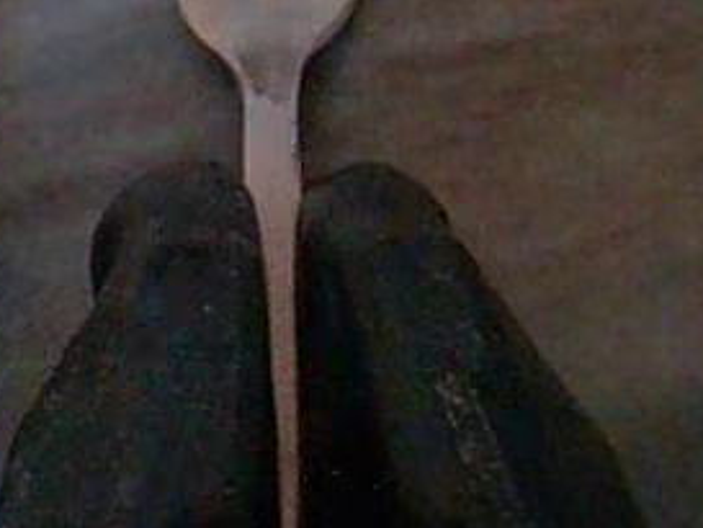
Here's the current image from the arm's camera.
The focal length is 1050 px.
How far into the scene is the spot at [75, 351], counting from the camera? Depth: 0.075 meters.
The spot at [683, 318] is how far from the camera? It's 0.091 meters away.
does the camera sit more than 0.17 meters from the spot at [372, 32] No
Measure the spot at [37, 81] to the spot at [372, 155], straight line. Estimated: 0.039 meters.
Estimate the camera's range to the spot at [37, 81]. Depth: 0.115 meters.
